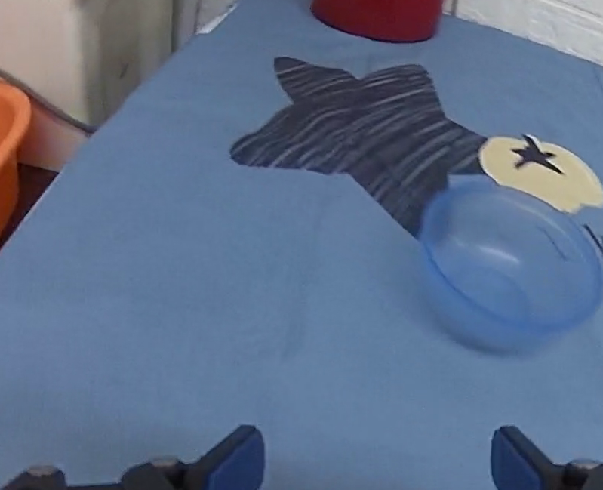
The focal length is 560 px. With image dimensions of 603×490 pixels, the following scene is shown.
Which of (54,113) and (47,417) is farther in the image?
(54,113)

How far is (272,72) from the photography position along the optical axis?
1.461 ft

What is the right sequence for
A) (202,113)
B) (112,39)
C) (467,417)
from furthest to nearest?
1. (112,39)
2. (202,113)
3. (467,417)

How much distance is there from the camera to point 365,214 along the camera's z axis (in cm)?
33.8

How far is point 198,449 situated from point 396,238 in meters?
0.169

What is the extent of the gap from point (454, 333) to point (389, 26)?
34.7 cm

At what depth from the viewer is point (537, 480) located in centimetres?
10.2

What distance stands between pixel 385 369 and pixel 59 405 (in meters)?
0.156

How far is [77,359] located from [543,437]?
0.749 feet

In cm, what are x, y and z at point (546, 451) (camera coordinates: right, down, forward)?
(11.6, 9.8, 23.8)

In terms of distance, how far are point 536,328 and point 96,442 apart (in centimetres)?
20.5

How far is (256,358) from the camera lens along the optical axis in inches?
10.31

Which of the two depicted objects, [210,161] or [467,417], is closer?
[467,417]

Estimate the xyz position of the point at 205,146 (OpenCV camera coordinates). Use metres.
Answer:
(-0.064, -0.065, 0.368)

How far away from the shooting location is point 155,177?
1.126 feet

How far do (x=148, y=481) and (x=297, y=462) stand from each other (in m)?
0.146

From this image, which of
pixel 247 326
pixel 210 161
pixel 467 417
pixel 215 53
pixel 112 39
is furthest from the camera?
pixel 112 39

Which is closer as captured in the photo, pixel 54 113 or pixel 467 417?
pixel 467 417

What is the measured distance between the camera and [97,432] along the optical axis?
227 mm

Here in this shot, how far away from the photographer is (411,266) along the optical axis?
0.314 metres

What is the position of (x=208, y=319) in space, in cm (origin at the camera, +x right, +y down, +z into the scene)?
(-4.6, 3.6, 27.4)

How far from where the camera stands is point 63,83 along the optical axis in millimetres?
516

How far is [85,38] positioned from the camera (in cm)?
49.1
